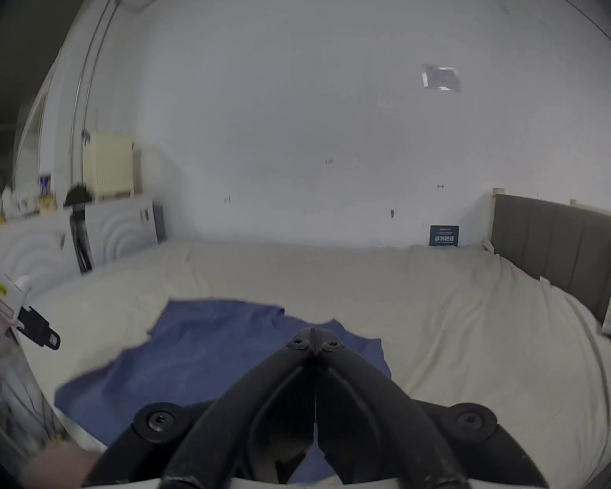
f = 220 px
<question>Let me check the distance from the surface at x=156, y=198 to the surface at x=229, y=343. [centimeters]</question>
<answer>156.2 cm.</answer>
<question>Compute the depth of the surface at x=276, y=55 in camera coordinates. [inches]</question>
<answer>40.5 in.</answer>
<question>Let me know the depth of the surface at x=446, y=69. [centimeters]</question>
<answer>82.8 cm.</answer>
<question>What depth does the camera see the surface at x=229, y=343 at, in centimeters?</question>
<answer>45.3 cm.</answer>
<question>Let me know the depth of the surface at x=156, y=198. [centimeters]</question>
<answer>149.7 cm.</answer>
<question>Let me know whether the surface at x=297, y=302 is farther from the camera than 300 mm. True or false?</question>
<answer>True.</answer>
